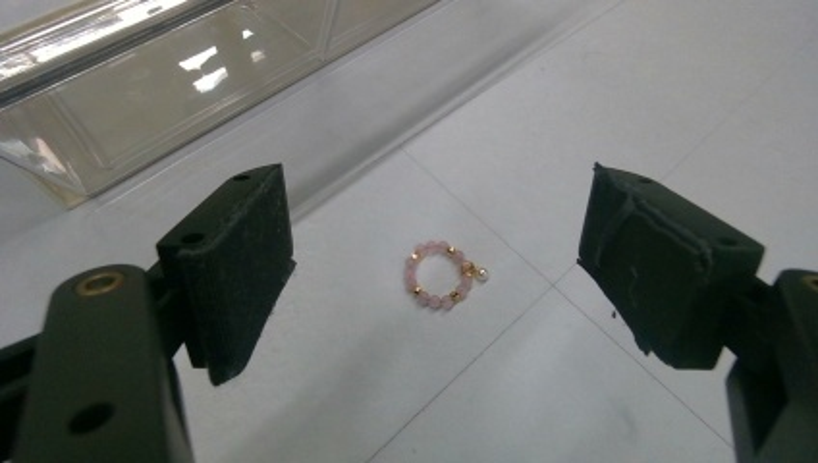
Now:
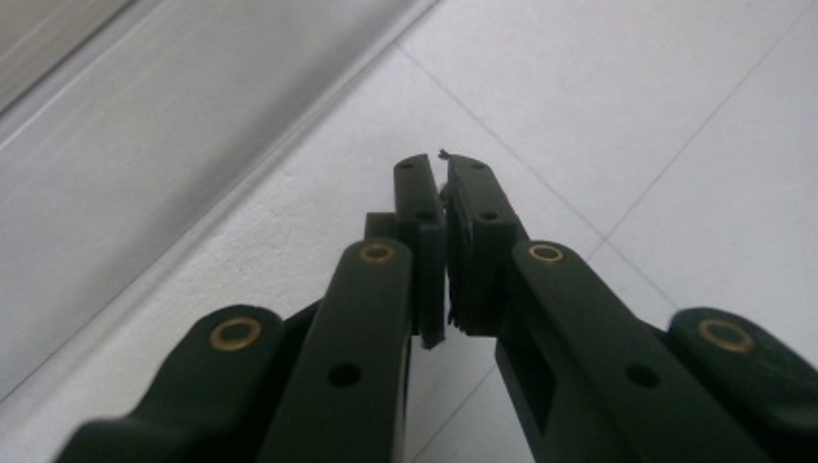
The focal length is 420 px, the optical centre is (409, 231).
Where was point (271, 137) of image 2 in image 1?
[303, 198]
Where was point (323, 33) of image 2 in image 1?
[351, 139]
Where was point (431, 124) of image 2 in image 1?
[419, 197]
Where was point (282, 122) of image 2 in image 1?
[313, 189]
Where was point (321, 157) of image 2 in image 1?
[336, 213]
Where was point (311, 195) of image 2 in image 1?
[325, 237]
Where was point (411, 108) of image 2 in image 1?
[406, 186]
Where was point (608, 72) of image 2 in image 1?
[555, 172]
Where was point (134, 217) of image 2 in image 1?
hidden
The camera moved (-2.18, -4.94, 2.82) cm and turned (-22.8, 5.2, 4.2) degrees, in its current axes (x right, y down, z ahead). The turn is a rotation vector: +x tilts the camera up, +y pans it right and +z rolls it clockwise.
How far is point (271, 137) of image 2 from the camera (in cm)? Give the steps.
Match in image 1: (303, 198)
Lens distortion: small
Without the rotation = (303, 198) rotated by (22.8, -5.2, -4.2) degrees = (236, 22)
Shift in y = 22 - 137 = -115 px
Pixels from centre = 22 - 231 = -209 px
Depth = (focal length · move down - pixels from centre · move ahead) / shift = (420 · (-4.94) - (-209) · 2.82) / (-115) = (-2074.8 - (-589.38)) / (-115) = -1485.42 / (-115) = 12.9 cm
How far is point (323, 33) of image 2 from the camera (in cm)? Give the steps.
Match in image 1: (351, 139)
Lens distortion: small
Without the rotation = (351, 139) rotated by (22.8, -5.2, -4.2) degrees = (281, -61)
Shift in y = -61 - 33 = -94 px
Pixels from centre = -61 - 231 = -292 px
Depth = (focal length · move down - pixels from centre · move ahead) / shift = (420 · (-4.94) - (-292) · 2.82) / (-94) = (-2074.8 - (-823.44)) / (-94) = -1251.36 / (-94) = 13.3 cm
